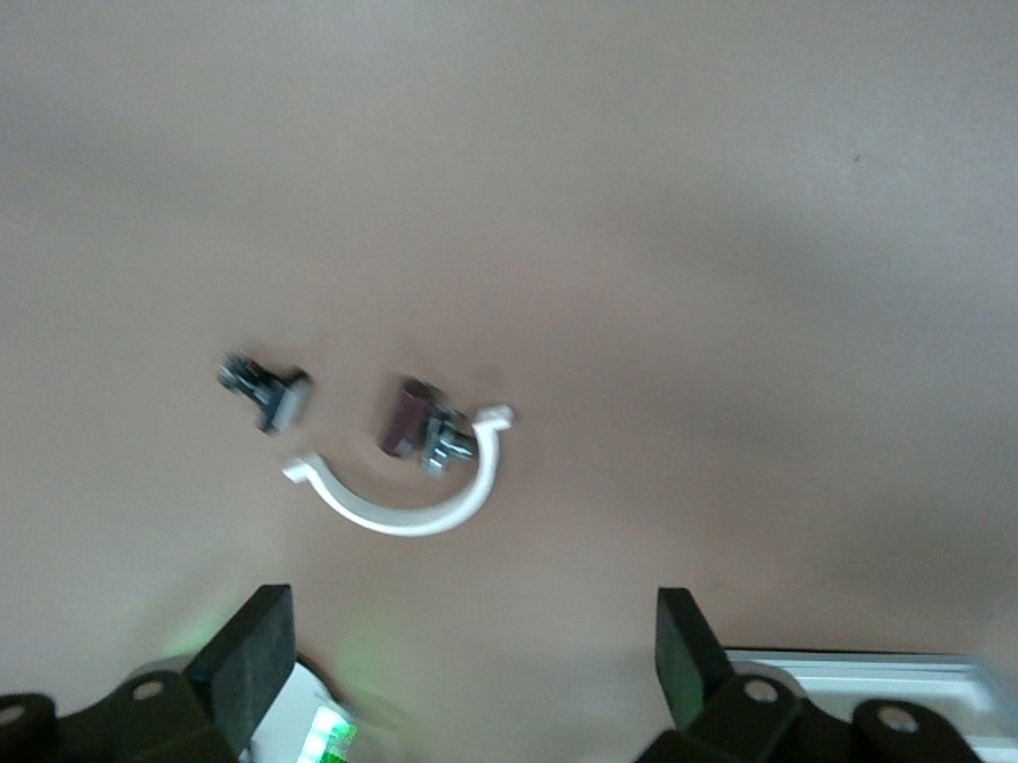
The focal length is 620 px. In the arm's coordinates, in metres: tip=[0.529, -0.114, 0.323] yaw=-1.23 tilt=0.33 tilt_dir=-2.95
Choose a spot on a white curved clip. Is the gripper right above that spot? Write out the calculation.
White curved clip: at (430, 520)
Going straight down, the gripper lands at: (519, 296)
Error right in the image ~ -0.082 m
Error up in the image ~ -0.200 m
Image right, in the arm's axes = (cos(yaw), sin(yaw)) = (cos(-1.23), sin(-1.23)) = (0.334, -0.942)
Image up, in the arm's axes = (-sin(yaw), cos(yaw)) = (0.942, 0.334)
Move = error right * image right + error up * image up = -0.082 * (0.334, -0.942) + (-0.200) * (0.942, 0.334) = (-0.216, 0.010) m
Target = tip + move = (0.529, -0.114) + (-0.216, 0.010) = (0.313, -0.104) m
Length of the move = sqrt((-0.216)**2 + 0.010**2) = 0.216 m
Lined up (within 0.02 m)? 0.216 >= 0.02, so no
